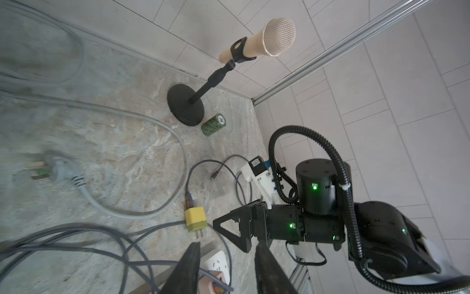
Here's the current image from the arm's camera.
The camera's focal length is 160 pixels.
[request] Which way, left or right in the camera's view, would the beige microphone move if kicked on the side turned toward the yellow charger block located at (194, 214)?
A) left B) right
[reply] B
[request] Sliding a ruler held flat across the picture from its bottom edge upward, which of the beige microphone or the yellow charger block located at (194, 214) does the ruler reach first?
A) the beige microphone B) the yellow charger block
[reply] B
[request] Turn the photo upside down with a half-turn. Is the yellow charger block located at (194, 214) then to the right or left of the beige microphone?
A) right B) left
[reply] A
